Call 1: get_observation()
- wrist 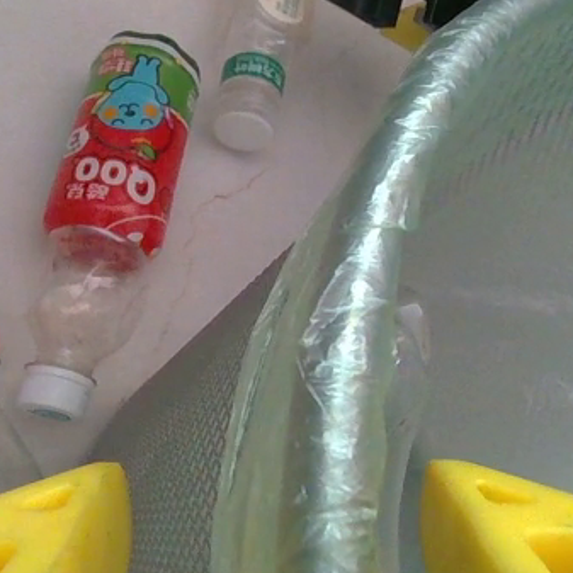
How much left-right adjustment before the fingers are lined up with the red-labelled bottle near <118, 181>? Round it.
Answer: 7 cm left
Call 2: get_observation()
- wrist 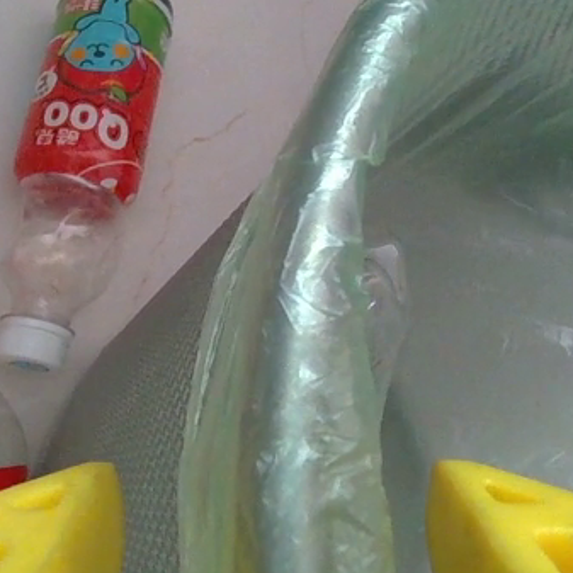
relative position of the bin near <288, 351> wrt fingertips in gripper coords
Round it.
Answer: 0 cm right, 3 cm up and 1 cm back
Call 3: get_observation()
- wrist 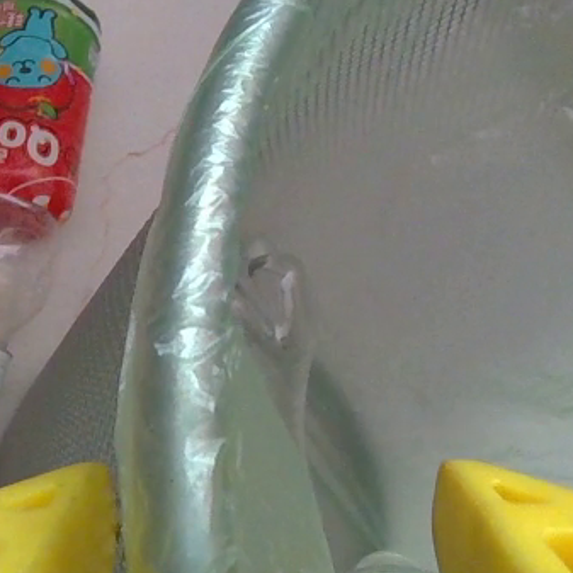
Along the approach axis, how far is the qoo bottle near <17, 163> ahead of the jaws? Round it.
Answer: approx. 21 cm
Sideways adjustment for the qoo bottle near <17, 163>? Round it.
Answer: 11 cm left
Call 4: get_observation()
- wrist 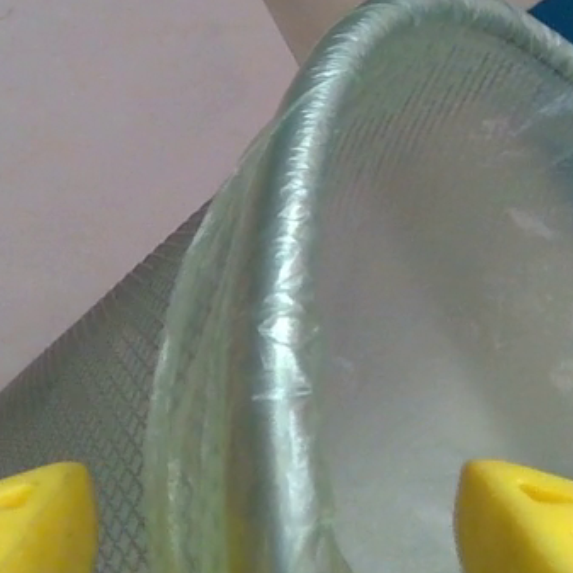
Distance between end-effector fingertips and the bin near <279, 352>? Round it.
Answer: approx. 2 cm
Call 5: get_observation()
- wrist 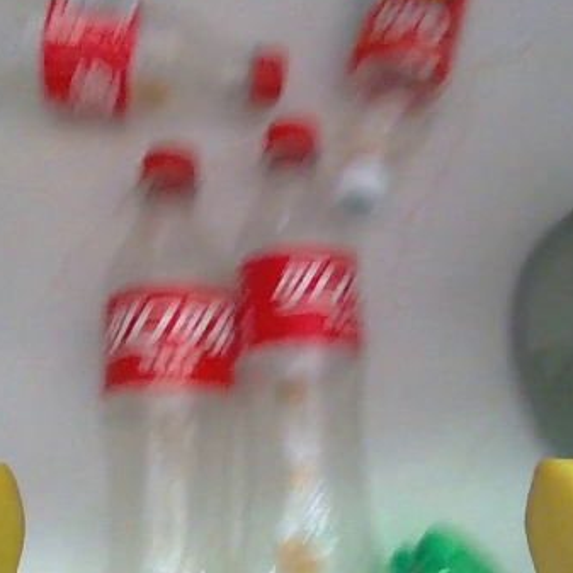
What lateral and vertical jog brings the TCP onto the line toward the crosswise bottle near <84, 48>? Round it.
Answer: 9 cm left and 2 cm up
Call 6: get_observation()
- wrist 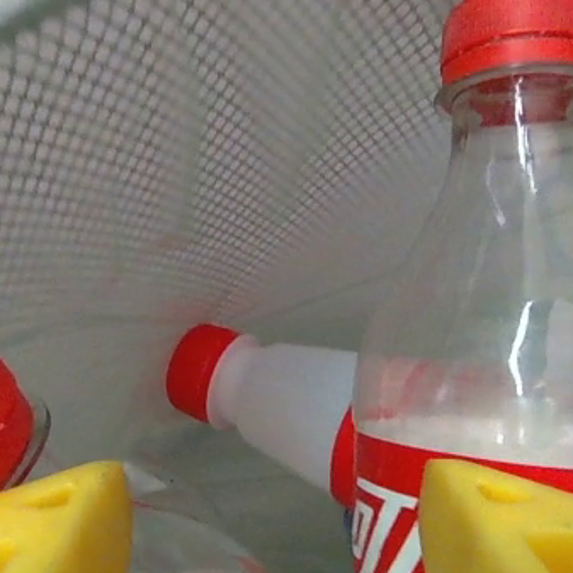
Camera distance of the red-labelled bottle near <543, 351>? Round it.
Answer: approx. 10 cm
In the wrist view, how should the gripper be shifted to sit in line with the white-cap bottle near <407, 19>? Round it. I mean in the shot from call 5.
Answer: 8 cm right and 2 cm up
